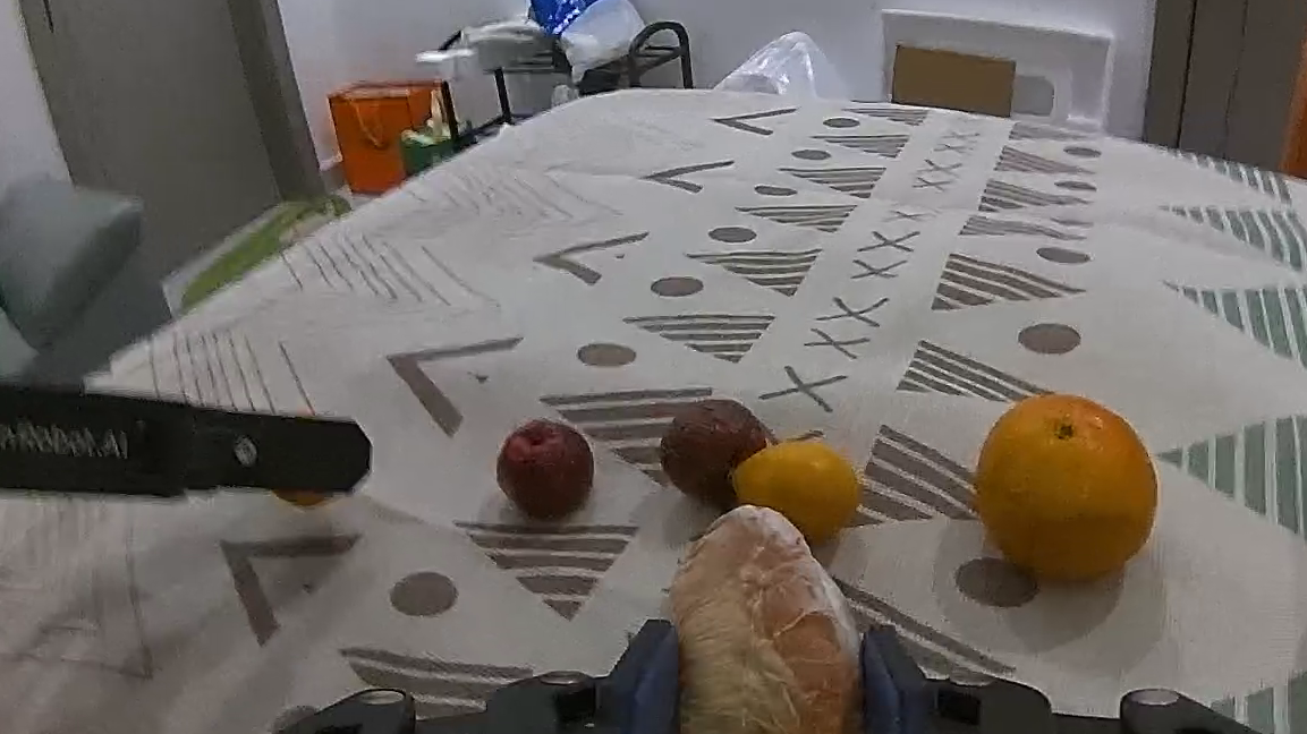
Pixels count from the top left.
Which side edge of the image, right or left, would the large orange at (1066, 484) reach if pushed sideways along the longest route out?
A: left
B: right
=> A: left
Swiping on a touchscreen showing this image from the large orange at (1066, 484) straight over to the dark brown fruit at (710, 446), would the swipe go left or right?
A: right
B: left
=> B: left
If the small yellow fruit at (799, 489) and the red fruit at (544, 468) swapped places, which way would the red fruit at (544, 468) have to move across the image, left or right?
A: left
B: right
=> B: right
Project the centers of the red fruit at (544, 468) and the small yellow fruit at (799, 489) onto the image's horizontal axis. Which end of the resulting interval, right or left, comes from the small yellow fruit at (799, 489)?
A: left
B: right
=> B: right
